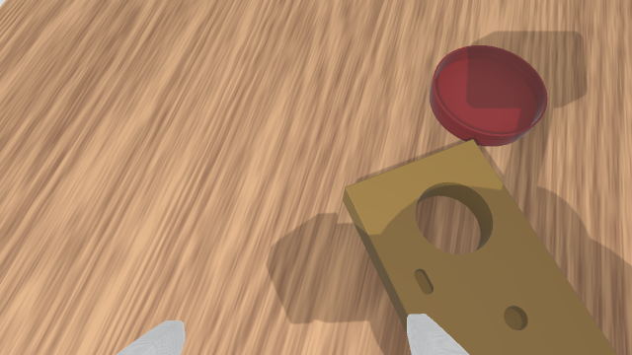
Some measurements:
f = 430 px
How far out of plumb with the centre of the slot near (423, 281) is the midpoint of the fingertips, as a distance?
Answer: roughly 57 millimeters
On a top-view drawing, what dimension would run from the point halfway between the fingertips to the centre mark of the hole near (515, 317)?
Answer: roughly 88 millimeters
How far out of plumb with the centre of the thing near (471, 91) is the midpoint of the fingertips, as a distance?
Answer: roughly 161 millimeters
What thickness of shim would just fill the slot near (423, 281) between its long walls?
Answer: roughly 5 millimeters
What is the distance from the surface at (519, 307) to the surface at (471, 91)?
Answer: roughly 119 millimeters
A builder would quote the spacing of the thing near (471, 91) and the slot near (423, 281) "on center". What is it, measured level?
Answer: roughly 114 millimeters
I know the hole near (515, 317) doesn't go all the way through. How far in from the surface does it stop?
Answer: roughly 5 millimeters
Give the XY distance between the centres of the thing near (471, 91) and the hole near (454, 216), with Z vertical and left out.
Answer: roughly 81 millimeters
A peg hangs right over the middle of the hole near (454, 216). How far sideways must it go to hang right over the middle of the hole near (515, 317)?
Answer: roughly 47 millimeters
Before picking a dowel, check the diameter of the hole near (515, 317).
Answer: roughly 10 millimeters
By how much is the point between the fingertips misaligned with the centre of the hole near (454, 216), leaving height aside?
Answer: roughly 86 millimeters
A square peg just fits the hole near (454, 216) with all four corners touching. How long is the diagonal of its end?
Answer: roughly 34 millimeters
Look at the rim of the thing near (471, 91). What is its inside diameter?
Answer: roughly 58 millimeters
